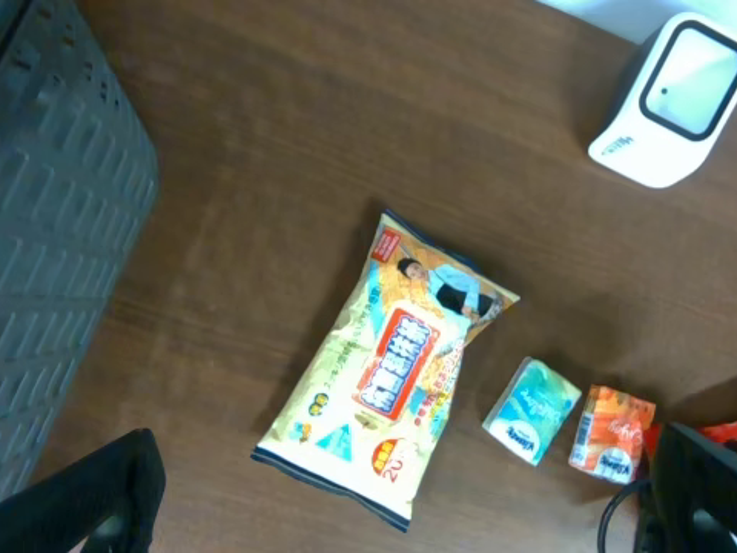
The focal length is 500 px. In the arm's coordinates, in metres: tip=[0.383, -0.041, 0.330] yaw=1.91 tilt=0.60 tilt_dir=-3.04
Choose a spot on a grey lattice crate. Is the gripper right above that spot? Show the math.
Grey lattice crate: pixel (39, 178)
Spot straight below the gripper: (346, 367)
Gap right in the picture ≈ -0.151 m
Gap up in the picture ≈ 0.095 m
Picture right, in the arm's axes = (cos(yaw), sin(yaw)) = (cos(1.91), sin(1.91)) = (-0.333, 0.943)
Picture up, in the arm's axes = (-sin(yaw), cos(yaw)) = (-0.943, -0.333)
Move = gap right · picture right + gap up · picture up = -0.151 · (-0.333, 0.943) + 0.095 · (-0.943, -0.333) = (-0.039, -0.174) m
Target = tip + move = (0.383, -0.041) + (-0.039, -0.174) = (0.344, -0.215) m
Length of the move = √((-0.039)² + (-0.174)²) = 0.178 m
Lined up (within 0.02 m)? 0.178 ≥ 0.02, so no
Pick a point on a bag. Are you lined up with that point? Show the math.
Bag: pixel (353, 435)
Spot straight below the gripper: (346, 367)
Gap right in the picture ≈ 0.008 m
Gap up in the picture ≈ -0.054 m
Picture right, in the arm's axes = (cos(yaw), sin(yaw)) = (cos(1.91), sin(1.91)) = (-0.333, 0.943)
Picture up, in the arm's axes = (-sin(yaw), cos(yaw)) = (-0.943, -0.333)
Move = gap right · picture right + gap up · picture up = 0.008 · (-0.333, 0.943) + (-0.054) · (-0.943, -0.333) = (0.048, 0.026) m
Target = tip + move = (0.383, -0.041) + (0.048, 0.026) = (0.431, -0.015) m
Length of the move = √(0.048² + 0.026²) = 0.055 m
Lined up (within 0.02 m)? 0.055 ≥ 0.02, so no
